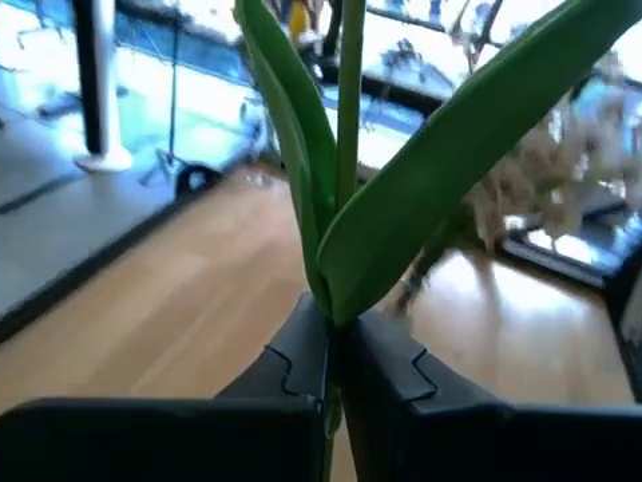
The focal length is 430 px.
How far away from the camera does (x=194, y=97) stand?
3419 millimetres

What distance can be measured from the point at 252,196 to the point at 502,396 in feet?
1.668

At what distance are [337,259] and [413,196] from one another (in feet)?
0.066

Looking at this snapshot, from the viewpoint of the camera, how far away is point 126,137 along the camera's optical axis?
8.625 ft

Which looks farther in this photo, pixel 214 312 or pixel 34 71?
pixel 34 71

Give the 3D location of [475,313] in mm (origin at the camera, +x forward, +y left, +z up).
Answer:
(684, -236, -112)

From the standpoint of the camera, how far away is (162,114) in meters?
3.027

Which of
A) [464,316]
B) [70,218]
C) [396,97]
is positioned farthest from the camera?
[70,218]

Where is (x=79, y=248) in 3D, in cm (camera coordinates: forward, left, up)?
(175.1, 102.6, -3.1)

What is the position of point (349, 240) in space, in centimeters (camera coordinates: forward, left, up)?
(9.2, -0.6, 0.0)

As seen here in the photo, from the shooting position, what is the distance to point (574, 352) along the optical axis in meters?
0.670

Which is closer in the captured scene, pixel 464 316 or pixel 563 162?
pixel 563 162

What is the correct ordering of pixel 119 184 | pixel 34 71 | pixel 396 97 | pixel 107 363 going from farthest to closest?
pixel 34 71, pixel 119 184, pixel 396 97, pixel 107 363

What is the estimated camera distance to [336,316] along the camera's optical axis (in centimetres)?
9.1

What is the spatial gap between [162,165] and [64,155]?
52.7 centimetres

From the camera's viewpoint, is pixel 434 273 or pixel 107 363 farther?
pixel 434 273

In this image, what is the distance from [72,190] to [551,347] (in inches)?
84.59

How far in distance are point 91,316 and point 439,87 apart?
1006mm

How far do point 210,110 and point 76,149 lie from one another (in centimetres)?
115.7

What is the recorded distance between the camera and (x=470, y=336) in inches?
25.14

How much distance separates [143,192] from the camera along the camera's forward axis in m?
2.206

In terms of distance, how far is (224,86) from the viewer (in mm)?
3547

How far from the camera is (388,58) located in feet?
4.161
